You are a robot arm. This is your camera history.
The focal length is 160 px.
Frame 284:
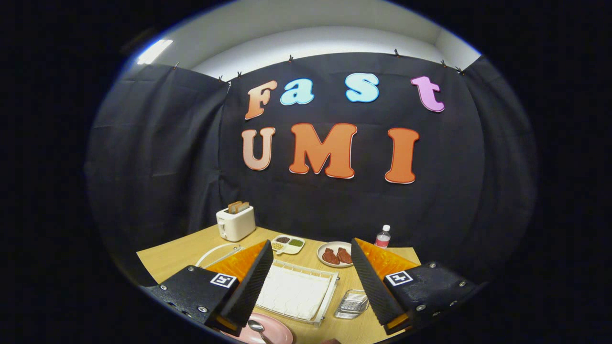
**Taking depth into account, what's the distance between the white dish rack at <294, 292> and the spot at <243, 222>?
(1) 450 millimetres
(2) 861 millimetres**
1

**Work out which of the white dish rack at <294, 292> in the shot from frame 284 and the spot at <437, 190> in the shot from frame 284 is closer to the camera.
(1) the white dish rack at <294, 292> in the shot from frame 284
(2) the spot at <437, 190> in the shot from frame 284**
1

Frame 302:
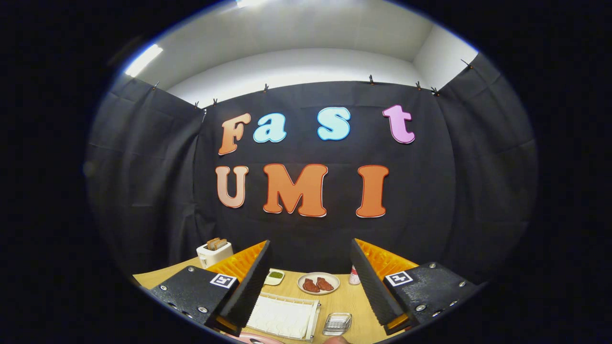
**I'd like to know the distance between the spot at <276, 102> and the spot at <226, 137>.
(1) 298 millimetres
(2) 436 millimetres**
2

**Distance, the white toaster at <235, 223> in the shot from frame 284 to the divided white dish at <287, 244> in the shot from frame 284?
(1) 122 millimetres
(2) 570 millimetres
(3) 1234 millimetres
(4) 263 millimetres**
4

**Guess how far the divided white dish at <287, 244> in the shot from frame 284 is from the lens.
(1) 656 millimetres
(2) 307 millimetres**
1

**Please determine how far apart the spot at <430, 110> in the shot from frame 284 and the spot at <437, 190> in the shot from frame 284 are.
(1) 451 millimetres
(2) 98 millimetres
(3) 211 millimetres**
1

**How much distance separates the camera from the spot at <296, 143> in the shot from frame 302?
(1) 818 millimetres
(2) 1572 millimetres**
1

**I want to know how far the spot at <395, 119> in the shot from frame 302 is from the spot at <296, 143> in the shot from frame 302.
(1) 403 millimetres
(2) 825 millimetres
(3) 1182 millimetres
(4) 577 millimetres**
4

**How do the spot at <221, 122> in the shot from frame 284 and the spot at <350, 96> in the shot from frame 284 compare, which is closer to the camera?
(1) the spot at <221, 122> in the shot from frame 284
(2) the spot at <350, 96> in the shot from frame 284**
2

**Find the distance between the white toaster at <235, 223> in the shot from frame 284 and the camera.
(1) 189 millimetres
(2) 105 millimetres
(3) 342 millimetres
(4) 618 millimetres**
4

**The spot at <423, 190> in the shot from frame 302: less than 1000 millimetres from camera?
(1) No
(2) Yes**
2

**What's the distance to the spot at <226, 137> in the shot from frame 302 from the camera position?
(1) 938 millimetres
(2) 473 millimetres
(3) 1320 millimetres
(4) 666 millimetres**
1

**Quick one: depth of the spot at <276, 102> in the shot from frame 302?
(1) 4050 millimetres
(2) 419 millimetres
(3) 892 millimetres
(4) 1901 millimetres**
3

